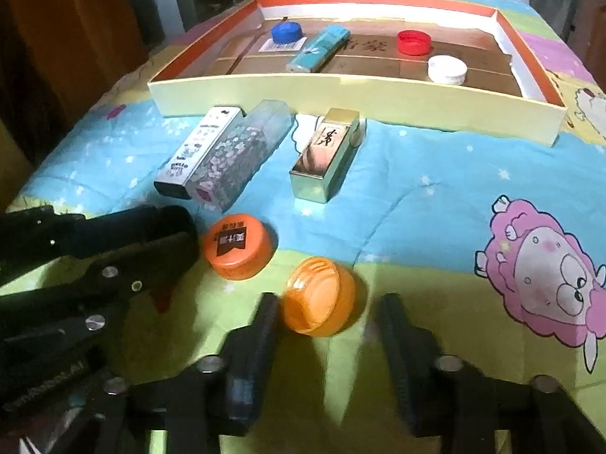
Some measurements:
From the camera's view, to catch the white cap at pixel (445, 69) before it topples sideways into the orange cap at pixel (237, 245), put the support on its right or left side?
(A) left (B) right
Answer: A
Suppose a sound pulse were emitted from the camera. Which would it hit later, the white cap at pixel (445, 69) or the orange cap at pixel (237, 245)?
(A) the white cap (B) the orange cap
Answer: A
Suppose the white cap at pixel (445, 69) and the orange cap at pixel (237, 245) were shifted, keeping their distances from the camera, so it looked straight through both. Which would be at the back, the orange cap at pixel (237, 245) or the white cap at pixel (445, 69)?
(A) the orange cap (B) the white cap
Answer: B
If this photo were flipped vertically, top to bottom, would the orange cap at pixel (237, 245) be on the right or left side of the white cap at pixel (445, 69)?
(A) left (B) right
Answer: A
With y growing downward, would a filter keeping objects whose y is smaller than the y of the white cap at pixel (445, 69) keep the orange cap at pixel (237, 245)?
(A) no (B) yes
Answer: A
